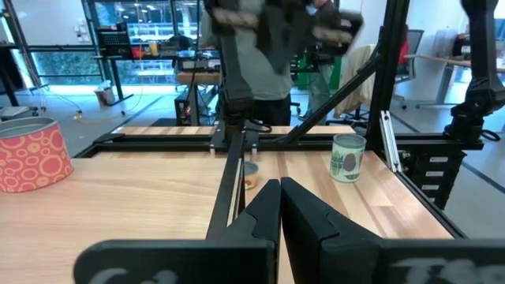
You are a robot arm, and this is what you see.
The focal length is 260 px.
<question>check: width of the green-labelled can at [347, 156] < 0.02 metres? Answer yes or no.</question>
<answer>no</answer>
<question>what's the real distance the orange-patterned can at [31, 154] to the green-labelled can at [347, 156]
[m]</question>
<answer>~0.479 metres</answer>
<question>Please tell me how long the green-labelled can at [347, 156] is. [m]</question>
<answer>~0.098 metres</answer>
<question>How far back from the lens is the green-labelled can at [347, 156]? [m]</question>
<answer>~0.507 metres</answer>
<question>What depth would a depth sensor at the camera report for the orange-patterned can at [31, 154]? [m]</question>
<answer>~0.241 metres</answer>
